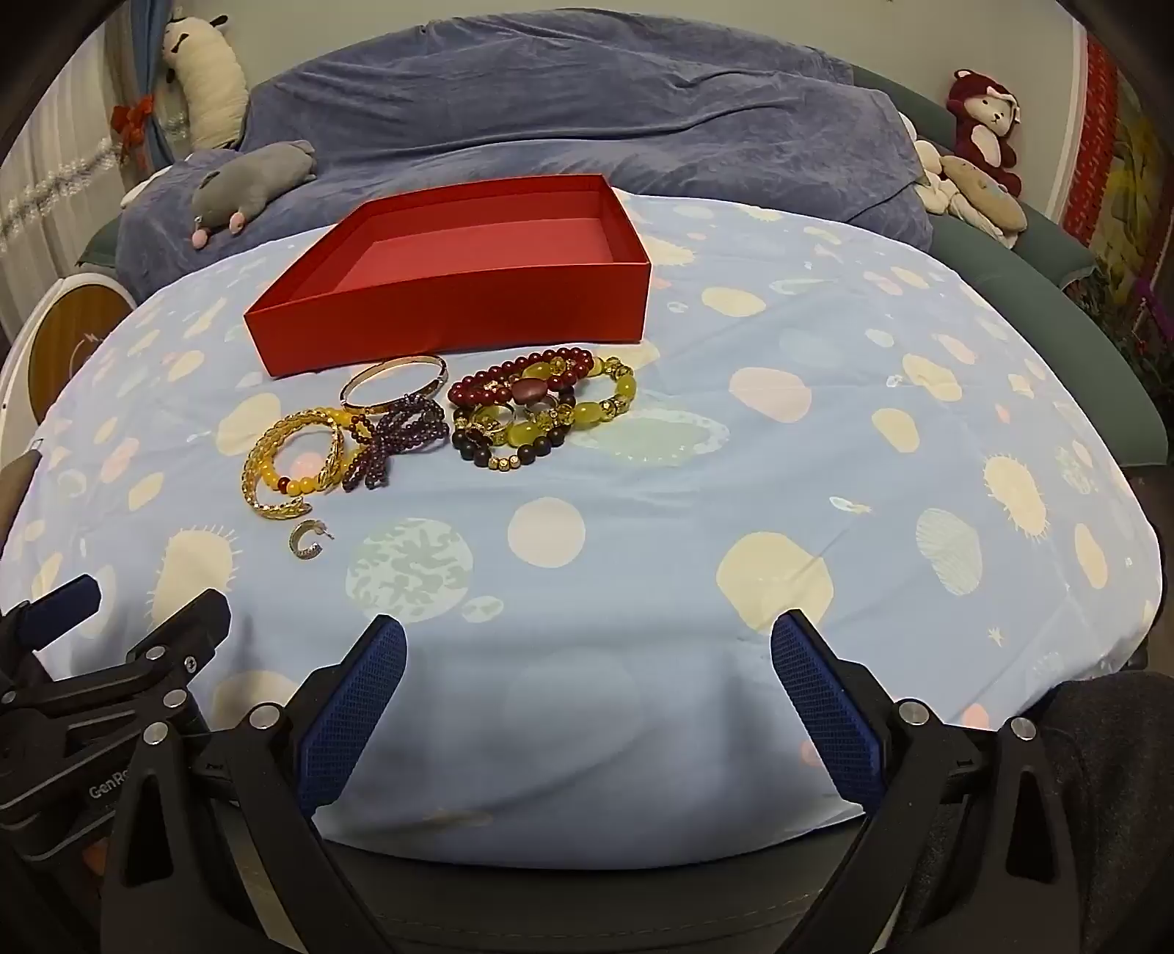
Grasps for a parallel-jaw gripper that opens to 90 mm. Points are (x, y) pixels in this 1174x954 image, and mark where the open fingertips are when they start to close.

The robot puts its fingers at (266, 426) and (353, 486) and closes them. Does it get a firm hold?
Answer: Yes

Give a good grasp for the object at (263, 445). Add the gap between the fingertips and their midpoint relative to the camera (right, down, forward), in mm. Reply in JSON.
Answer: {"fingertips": [[261, 431], [336, 503]], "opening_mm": 89, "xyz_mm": [-147, -15, 191]}

